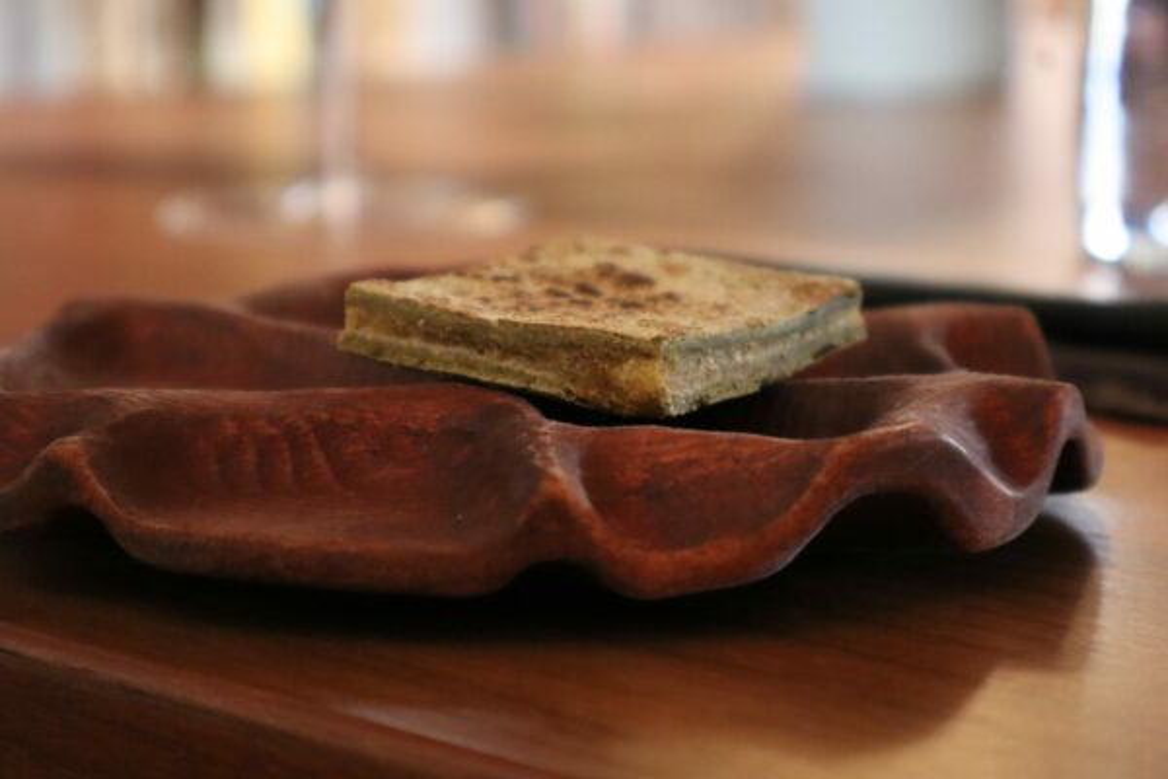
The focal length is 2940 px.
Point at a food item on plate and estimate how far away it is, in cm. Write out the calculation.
Position in the image: (608, 326)
Edges: (347, 322), (861, 326)
Span in pixels = √((861 - 347)² + (326 - 322)²) = 514 px
Actual span ≈ 7.0 cm
Depth = focal length · actual span / span in pixels = 2940 · 7.0 / 514 = 40.0 cm
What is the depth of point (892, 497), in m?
0.375
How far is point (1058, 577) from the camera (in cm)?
39.6
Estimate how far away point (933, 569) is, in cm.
39.4
